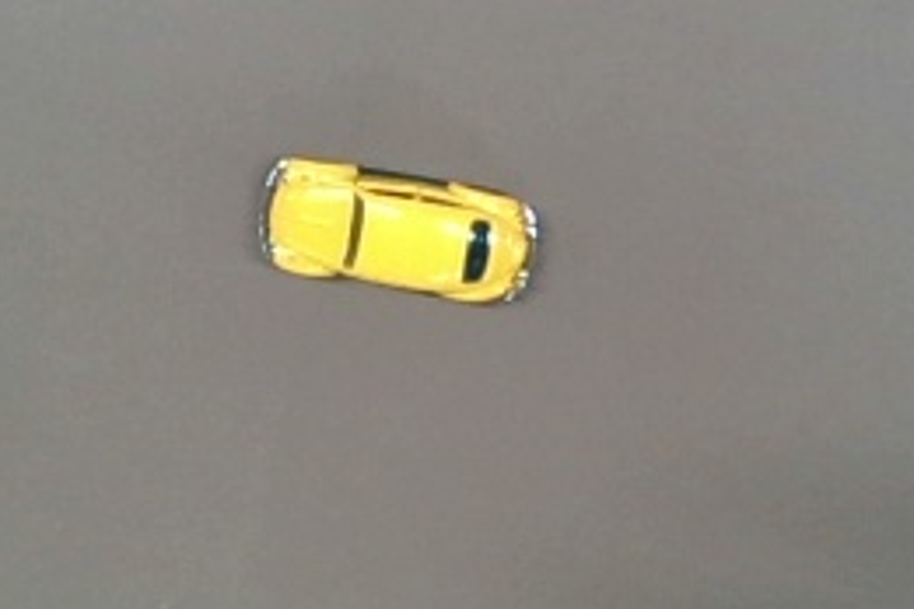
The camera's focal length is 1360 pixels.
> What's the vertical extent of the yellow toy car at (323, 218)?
approximately 3.5 cm
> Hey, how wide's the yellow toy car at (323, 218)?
approximately 4.5 cm
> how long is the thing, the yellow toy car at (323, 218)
approximately 10.9 cm
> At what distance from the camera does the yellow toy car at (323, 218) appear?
approximately 54.3 cm
